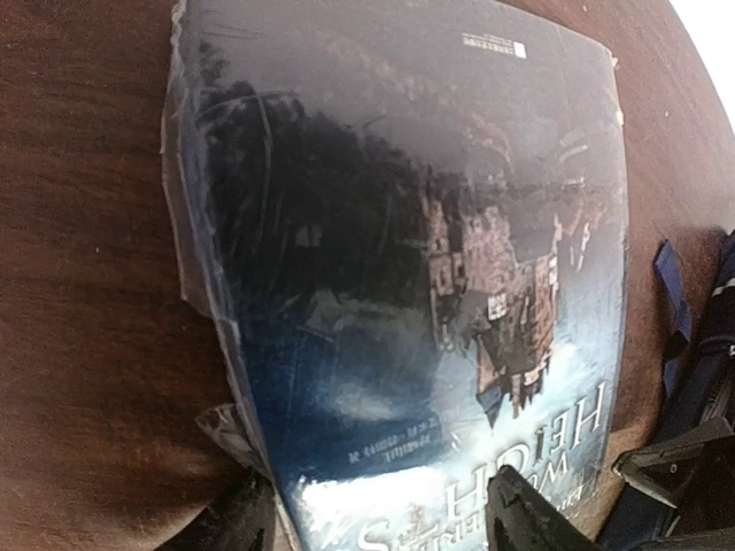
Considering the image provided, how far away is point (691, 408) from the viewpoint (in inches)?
9.03

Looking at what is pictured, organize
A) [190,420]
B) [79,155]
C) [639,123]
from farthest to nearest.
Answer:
[639,123] → [190,420] → [79,155]

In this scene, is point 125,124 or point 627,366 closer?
point 125,124

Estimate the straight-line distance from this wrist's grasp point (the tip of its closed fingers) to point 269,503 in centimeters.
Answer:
3.0

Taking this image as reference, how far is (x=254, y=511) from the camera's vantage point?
0.08m

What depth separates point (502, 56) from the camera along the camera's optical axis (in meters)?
0.09

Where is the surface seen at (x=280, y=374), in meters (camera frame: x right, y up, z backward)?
(-0.019, -0.017, -0.072)

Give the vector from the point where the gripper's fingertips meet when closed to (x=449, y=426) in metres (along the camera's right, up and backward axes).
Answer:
(0.018, 0.016, -0.003)

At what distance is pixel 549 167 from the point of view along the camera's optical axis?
0.327 feet

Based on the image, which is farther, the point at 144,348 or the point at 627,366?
the point at 627,366

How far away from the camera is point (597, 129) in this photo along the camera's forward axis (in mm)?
111

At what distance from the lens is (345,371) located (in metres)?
0.08

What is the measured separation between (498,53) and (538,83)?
0.02 metres

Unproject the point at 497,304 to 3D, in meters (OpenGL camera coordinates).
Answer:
(0.031, -0.005, -0.097)

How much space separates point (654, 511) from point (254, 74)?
14.13 inches

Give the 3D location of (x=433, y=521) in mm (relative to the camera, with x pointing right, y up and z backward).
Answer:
(17, -71, -102)

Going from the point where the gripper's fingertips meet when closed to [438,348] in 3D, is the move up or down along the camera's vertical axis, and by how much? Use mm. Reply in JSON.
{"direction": "up", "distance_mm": 39}

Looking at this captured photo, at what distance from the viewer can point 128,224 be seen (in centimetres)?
7.2

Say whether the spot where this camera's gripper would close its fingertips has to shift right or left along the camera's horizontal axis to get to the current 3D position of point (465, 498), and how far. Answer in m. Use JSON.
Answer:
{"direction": "right", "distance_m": 0.026}

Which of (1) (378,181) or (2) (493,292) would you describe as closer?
(1) (378,181)

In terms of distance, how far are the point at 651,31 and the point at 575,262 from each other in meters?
0.22

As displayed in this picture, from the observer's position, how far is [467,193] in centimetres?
8.7

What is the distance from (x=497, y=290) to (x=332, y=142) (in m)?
0.06

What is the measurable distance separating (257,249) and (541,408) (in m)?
0.10

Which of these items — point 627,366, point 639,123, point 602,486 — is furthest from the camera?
point 602,486

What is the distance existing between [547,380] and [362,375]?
69mm

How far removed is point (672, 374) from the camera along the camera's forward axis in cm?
24.6
